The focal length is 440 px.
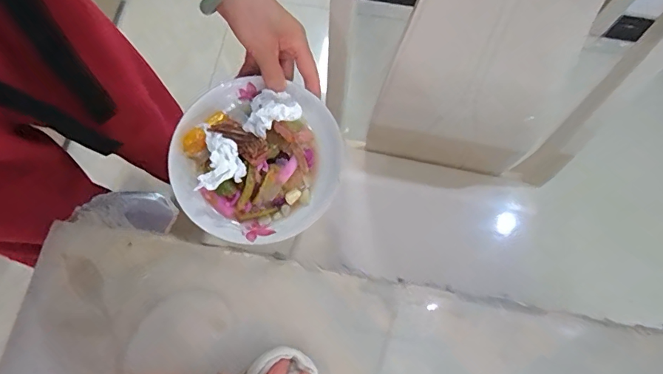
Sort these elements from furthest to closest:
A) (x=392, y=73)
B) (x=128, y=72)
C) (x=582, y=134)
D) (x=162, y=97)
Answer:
(x=582, y=134)
(x=162, y=97)
(x=128, y=72)
(x=392, y=73)

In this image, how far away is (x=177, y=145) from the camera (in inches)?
17.11

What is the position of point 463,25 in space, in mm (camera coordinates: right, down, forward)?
(144, -176, 476)

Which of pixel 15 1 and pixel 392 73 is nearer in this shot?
pixel 15 1

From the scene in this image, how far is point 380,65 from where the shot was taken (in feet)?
4.584

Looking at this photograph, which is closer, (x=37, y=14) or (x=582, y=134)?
(x=37, y=14)

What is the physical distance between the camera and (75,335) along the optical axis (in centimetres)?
38.0

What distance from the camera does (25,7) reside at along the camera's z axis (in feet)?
1.379

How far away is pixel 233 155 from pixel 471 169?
468 millimetres

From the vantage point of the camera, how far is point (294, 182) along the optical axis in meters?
0.452

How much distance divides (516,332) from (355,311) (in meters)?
0.139

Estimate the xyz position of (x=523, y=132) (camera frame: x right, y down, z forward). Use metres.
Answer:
(0.256, -0.073, 0.586)

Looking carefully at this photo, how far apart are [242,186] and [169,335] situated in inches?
5.83

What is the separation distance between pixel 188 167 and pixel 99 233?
0.100m

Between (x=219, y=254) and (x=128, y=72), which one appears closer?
(x=219, y=254)

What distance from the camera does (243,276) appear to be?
0.395 m

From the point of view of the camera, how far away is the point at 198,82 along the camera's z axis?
58.32 inches

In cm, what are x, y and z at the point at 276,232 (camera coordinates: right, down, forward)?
(-5.4, 4.4, 43.2)

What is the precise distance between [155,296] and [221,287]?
5.8 cm

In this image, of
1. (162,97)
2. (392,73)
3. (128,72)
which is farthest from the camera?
(162,97)

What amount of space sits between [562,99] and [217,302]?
447 mm

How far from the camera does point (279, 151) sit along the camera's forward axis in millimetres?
452

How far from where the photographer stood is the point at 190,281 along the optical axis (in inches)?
15.40
